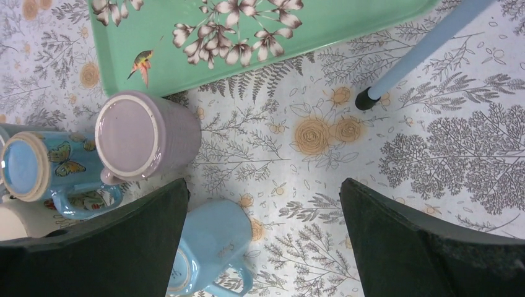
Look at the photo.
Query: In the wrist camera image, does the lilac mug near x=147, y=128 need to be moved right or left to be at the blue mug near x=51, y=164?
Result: left
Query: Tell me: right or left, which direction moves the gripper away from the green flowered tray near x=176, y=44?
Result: right
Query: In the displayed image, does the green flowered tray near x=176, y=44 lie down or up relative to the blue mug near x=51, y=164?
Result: up
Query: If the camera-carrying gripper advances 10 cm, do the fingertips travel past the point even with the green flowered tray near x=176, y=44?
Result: no
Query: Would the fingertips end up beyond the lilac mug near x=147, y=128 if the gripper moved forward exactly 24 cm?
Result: yes
